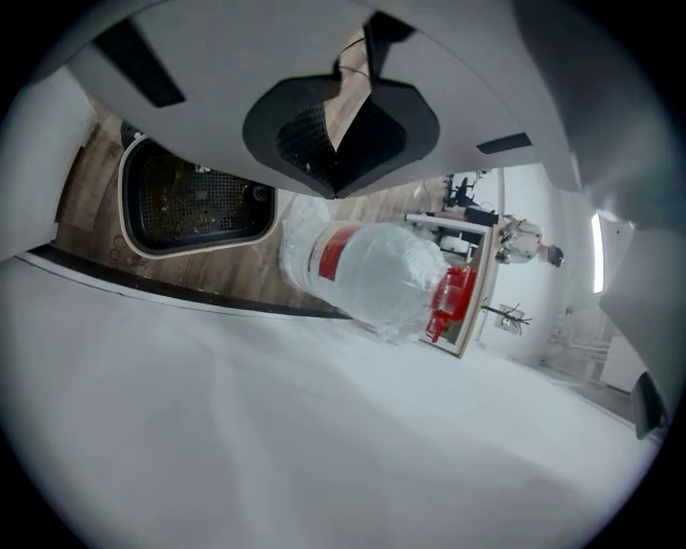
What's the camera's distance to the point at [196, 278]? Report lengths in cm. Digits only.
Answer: 34.8
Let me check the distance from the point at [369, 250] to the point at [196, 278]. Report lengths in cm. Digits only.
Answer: 44.2
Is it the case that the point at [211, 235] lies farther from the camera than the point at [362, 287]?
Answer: no
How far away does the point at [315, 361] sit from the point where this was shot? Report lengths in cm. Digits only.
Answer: 31.9
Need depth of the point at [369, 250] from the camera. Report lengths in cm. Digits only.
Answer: 34.8
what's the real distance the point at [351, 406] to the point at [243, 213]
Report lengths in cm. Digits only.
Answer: 39.3
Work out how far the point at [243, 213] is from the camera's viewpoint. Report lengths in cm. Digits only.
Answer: 28.1
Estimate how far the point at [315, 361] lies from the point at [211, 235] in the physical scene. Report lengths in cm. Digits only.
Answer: 31.9
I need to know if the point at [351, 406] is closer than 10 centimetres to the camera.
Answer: no
